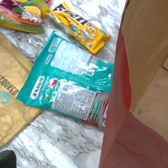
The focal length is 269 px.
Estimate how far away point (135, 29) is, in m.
0.298
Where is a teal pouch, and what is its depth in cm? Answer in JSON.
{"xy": [68, 76], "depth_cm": 43.7}
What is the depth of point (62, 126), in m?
0.446
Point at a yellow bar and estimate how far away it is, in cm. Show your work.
Location: (82, 25)
Edge pixels: (52, 9), (103, 46)
Apparent size = √((103 − 52)² + (46 − 9)²) = 63 px
True size ≈ 11.6 cm
Depth = focal length × true size / apparent size = 269 × 11.6 / 63 = 49.5 cm
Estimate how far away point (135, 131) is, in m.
0.196
